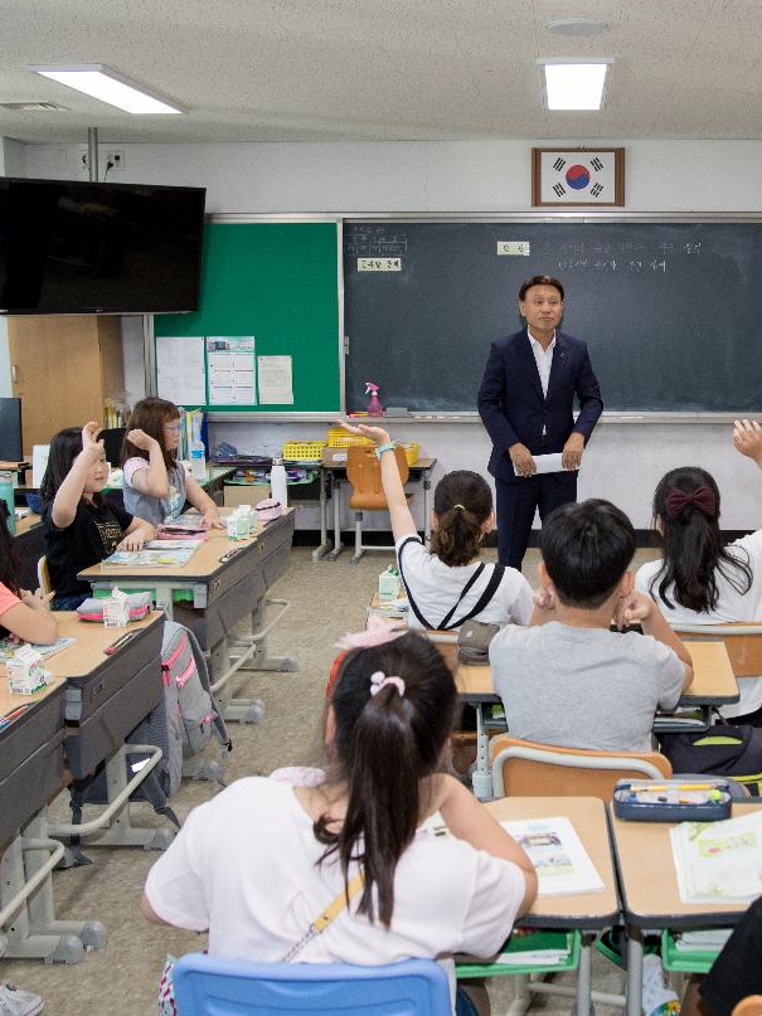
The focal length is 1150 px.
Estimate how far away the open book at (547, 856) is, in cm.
207.8
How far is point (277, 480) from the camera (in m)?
5.582
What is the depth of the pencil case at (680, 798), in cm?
221.5
